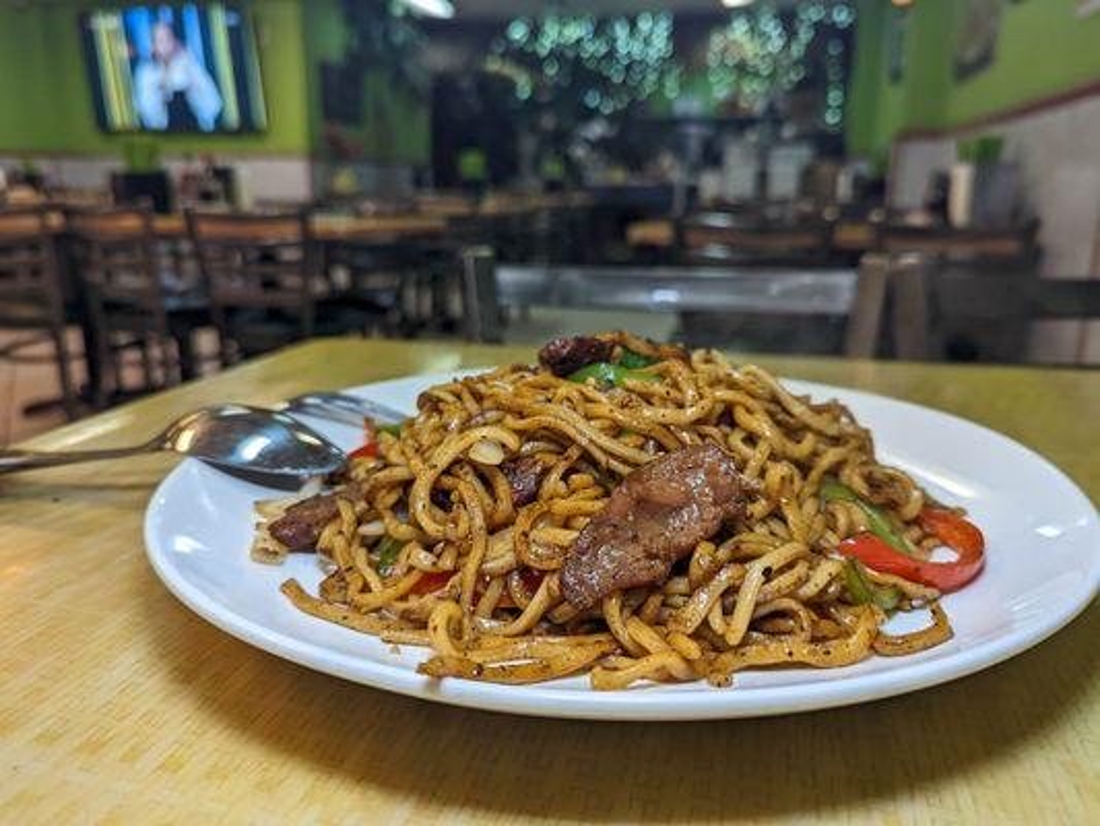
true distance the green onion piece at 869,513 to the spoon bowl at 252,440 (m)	0.177
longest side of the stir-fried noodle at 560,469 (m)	0.180
